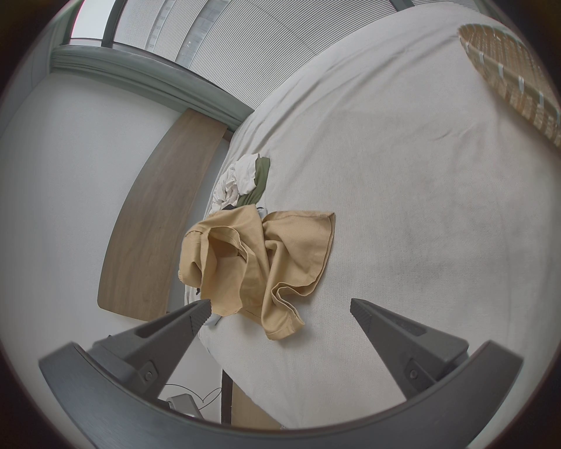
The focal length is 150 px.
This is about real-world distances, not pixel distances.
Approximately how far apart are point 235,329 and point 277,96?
1.036 m

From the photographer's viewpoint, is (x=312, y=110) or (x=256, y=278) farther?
(x=312, y=110)

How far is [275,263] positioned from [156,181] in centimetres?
94.1

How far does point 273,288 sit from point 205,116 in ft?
4.695

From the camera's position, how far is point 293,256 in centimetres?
23.8

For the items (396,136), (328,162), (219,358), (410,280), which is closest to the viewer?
(410,280)

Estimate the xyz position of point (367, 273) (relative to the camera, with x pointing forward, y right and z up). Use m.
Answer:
(0.160, 0.104, -0.058)

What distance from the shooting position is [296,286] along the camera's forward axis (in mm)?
208

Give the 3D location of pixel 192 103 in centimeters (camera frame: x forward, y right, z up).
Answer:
(87.8, -67.9, 94.9)

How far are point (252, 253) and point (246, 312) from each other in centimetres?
13.8

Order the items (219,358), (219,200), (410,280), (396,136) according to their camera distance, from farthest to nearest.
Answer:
(219,200) > (219,358) > (396,136) > (410,280)

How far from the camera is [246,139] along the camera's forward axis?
0.760 meters

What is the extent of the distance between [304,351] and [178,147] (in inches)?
48.23

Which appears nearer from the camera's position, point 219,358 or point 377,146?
point 377,146

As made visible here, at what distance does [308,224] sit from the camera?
0.243 metres

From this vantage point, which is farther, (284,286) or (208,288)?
(208,288)

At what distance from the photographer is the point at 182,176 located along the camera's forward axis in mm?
846

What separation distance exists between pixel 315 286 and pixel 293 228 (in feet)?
0.324

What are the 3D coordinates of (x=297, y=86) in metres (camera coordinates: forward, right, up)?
(0.540, 0.079, 0.632)

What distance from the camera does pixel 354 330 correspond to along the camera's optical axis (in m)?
0.144

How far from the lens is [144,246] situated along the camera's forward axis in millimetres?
635

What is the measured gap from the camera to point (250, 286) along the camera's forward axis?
23.3 cm

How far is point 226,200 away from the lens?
0.517 m
